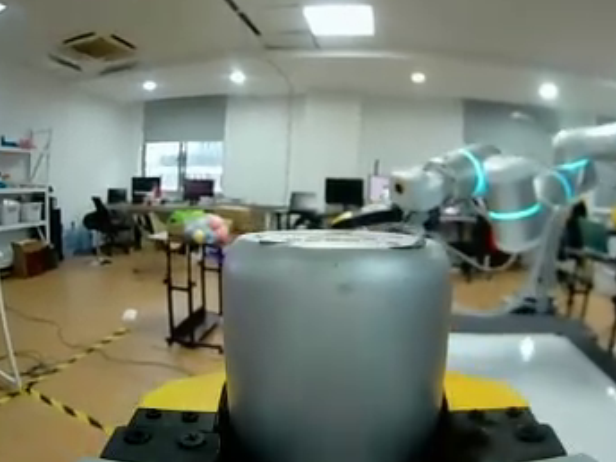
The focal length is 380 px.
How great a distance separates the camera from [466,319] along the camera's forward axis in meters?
0.87

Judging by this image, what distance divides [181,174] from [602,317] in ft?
19.04

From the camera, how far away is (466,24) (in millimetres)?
2860

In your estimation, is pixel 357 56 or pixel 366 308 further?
pixel 357 56

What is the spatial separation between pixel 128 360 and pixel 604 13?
435.2 cm

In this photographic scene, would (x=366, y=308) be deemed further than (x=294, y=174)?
No

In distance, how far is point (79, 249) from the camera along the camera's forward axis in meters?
4.95

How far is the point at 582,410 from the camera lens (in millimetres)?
412

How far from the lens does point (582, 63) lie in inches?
121.48

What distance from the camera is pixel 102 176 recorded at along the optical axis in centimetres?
538.2

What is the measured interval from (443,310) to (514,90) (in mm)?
5361

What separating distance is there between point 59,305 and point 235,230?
1.82m

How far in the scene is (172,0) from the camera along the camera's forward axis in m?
2.61

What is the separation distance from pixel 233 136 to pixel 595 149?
5.26 meters

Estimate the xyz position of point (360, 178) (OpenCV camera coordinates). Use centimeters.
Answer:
(69.6, -69.7, 495.1)

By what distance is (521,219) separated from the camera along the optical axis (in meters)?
0.61

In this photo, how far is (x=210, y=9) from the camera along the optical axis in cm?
286.6

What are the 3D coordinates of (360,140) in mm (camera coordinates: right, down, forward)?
(734, -1268, 5182)

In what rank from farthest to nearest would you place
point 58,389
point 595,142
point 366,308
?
point 58,389, point 595,142, point 366,308

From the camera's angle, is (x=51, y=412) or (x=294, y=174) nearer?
(x=51, y=412)

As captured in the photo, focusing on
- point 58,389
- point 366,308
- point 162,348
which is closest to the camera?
point 366,308

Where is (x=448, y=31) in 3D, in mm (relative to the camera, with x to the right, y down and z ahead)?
(1321, -1914, 3090)

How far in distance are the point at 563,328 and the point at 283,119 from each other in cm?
504.4
